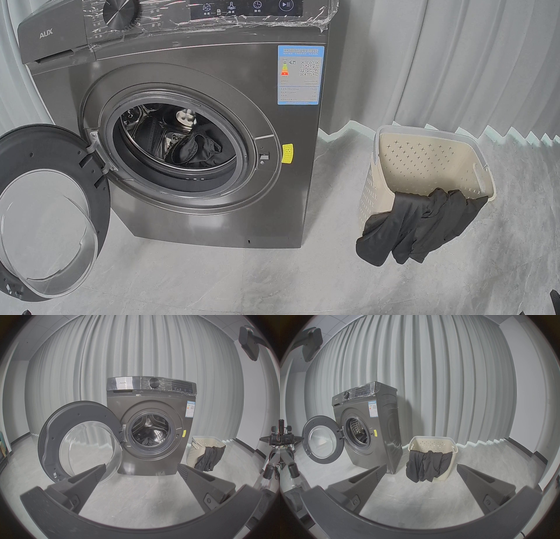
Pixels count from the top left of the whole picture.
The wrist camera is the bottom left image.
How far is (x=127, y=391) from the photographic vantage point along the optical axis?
17.02 inches

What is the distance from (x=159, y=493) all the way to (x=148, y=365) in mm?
1385

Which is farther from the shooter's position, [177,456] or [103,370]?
[103,370]

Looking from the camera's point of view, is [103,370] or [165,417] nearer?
[165,417]

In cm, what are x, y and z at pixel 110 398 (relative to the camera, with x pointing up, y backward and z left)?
(17.8, -45.0, 18.5)

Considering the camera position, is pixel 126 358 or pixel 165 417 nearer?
pixel 165 417

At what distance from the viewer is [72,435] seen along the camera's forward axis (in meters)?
0.229

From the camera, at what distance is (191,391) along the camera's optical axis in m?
0.403

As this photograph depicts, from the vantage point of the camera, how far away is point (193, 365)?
2.470 feet

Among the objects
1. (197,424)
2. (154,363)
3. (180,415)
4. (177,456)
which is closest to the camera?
(180,415)

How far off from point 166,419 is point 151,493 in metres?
0.613

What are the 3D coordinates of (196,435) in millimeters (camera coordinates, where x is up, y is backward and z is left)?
(-146, -1083, -931)

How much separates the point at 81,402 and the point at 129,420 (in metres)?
0.309

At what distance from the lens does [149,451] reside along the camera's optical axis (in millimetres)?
573

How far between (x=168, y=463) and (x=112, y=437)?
52.6 cm

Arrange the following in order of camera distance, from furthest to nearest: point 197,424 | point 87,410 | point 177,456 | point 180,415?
point 197,424, point 177,456, point 180,415, point 87,410

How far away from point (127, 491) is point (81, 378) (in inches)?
57.03

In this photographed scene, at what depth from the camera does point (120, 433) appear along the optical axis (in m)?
0.462

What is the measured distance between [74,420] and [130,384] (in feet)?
1.144

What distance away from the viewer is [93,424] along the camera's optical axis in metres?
0.307

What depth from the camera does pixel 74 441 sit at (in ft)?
0.790

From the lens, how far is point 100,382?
0.886 meters

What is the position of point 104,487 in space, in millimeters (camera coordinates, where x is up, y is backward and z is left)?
(-542, -531, 316)
